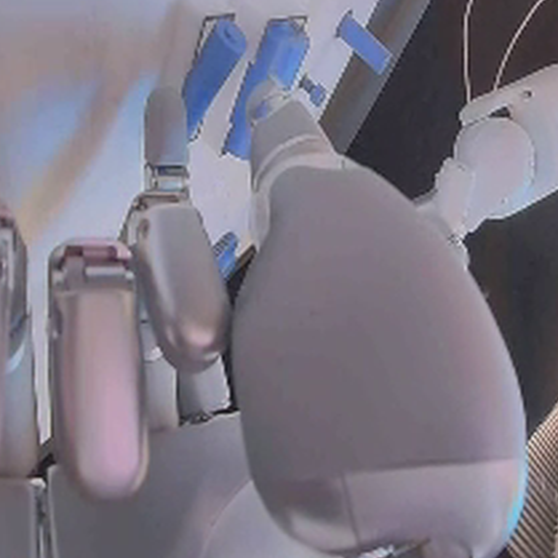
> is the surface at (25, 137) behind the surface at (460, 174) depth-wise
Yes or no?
No.
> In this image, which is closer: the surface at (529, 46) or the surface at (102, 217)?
surface at (102, 217)
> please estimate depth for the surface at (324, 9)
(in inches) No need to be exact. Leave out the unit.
8
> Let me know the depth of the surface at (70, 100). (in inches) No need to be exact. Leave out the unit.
4
